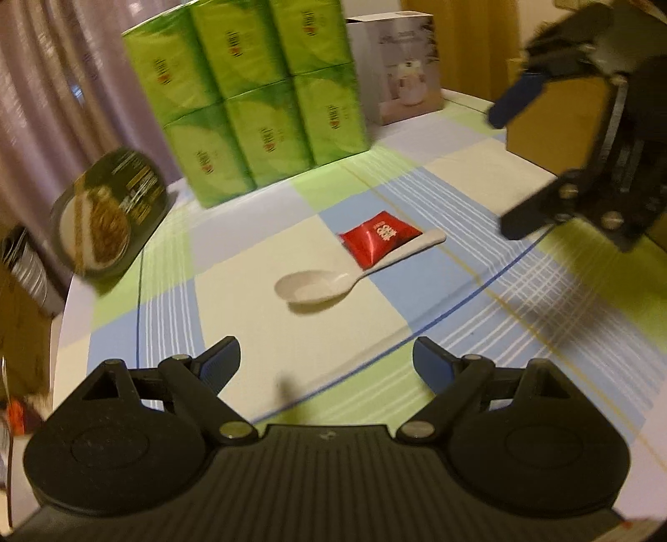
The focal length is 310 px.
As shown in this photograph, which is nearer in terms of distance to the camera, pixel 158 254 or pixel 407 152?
pixel 158 254

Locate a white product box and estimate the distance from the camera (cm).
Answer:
[399, 70], 41.0 cm

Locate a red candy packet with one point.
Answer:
(379, 242)

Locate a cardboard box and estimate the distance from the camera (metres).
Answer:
[554, 112], 0.247 metres

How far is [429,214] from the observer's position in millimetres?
292

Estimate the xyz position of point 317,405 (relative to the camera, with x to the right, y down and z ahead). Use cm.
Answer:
(-0.7, 8.9, 18.5)

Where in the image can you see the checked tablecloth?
(249,259)

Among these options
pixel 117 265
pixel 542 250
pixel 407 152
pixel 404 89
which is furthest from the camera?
pixel 404 89

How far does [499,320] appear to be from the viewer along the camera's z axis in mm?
198

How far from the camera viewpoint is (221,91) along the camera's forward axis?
299mm

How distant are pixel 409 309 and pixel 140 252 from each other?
33.5 cm

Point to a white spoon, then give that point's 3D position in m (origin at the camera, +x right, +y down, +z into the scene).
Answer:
[316, 286], at (-0.009, 0.015, 0.246)

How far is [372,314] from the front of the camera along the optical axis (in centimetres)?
22.6

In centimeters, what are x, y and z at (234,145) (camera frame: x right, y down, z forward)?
(-11.4, -14.7, 34.7)

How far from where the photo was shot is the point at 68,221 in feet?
0.858

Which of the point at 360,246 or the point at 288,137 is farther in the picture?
the point at 288,137

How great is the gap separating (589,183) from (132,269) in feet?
1.397

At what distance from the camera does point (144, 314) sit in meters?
0.273

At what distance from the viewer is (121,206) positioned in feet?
1.091

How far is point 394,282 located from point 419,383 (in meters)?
0.087

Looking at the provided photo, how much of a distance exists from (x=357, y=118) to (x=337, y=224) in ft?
0.554

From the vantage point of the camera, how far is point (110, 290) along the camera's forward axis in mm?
311

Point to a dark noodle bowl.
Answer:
(109, 212)
